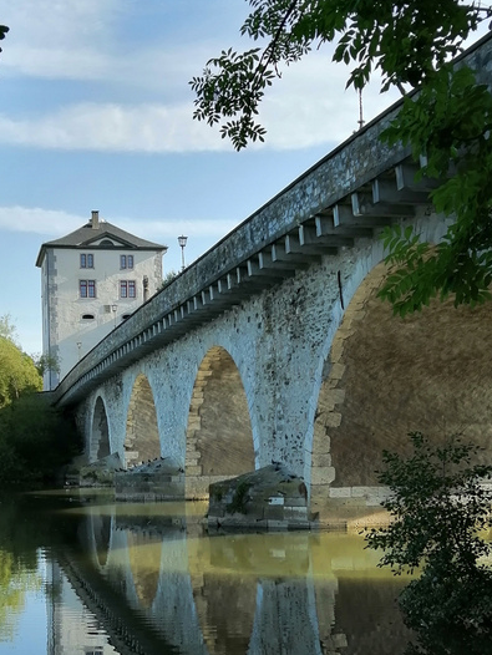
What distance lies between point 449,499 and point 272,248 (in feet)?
23.4

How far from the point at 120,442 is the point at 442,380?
1822 centimetres

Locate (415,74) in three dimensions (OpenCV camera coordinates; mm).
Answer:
(644, -961, 3921)

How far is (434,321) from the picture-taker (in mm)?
12801

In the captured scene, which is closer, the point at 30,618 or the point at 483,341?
the point at 30,618

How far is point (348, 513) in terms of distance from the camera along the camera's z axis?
14292 mm

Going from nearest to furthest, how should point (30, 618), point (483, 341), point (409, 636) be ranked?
point (409, 636) → point (30, 618) → point (483, 341)

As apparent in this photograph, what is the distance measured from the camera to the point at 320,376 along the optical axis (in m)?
13.6

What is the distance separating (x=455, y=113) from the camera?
361cm

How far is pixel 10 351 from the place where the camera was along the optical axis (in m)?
38.0

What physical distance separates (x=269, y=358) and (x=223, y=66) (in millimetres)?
11084

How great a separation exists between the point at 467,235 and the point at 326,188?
8.28m

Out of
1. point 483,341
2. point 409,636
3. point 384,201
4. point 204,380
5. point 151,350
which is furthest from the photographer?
point 151,350

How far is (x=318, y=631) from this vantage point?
6984 millimetres

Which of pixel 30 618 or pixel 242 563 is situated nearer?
pixel 30 618

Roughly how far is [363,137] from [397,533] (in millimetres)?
5376

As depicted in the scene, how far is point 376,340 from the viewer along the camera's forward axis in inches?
524

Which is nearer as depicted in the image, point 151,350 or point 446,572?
point 446,572

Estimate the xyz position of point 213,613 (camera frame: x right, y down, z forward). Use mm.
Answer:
(-264, 2343, 7923)

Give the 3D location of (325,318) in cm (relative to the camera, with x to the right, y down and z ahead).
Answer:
(107, -11, 1350)

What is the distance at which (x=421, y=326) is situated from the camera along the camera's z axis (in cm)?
1295

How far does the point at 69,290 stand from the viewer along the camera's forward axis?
50.1 meters

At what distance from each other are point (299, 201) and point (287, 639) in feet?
23.0
